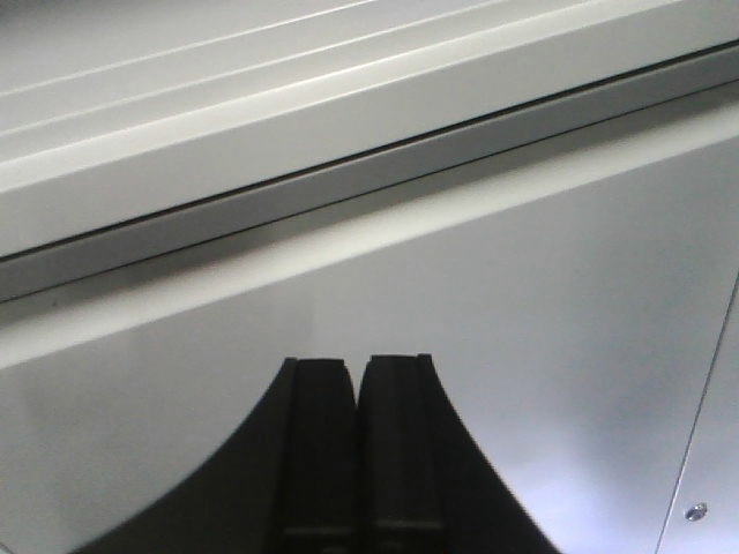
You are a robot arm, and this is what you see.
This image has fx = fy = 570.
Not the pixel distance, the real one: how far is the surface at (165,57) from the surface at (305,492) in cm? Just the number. 23.1
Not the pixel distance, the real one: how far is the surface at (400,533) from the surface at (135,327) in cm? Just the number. 19.2
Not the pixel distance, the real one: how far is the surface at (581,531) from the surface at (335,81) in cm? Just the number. 42.0
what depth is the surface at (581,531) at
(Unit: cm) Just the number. 45.5
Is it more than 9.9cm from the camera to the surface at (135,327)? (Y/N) Y.
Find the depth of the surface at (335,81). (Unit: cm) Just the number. 20.8
